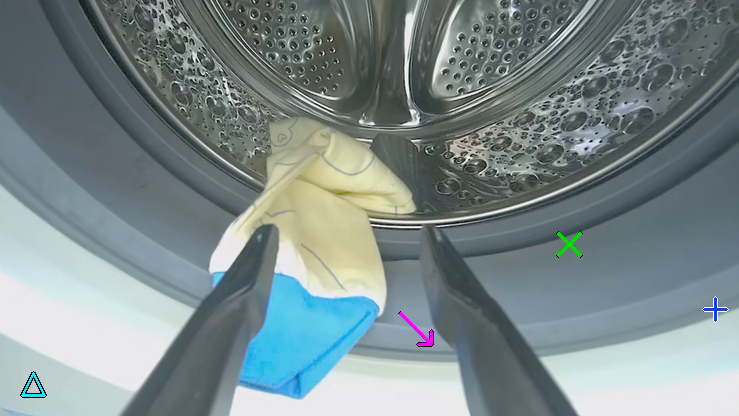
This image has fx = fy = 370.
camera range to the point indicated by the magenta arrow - 192mm
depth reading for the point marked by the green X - 189mm
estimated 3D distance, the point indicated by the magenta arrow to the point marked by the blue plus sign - 115mm
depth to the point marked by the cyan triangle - 239mm
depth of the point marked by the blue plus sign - 147mm
